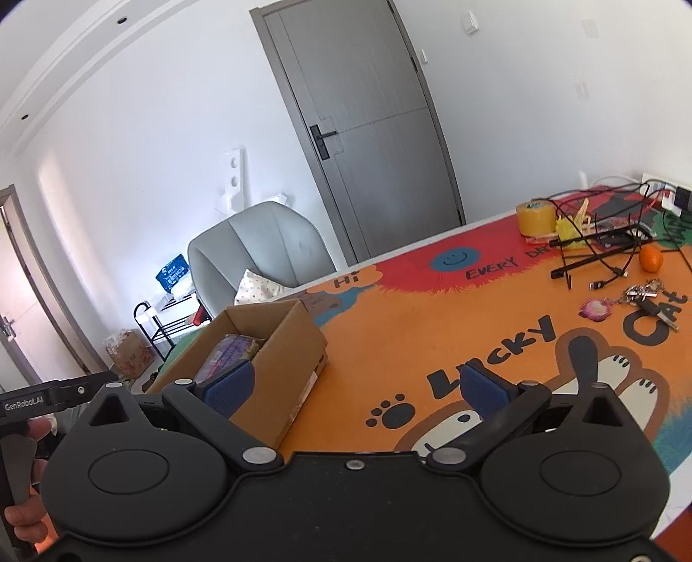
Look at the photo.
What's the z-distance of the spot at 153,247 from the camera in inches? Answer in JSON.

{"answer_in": 79.0}

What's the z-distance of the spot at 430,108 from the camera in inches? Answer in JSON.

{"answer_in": 70.9}

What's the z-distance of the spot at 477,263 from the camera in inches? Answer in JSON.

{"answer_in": 21.1}

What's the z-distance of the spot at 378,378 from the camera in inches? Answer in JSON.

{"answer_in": 15.0}

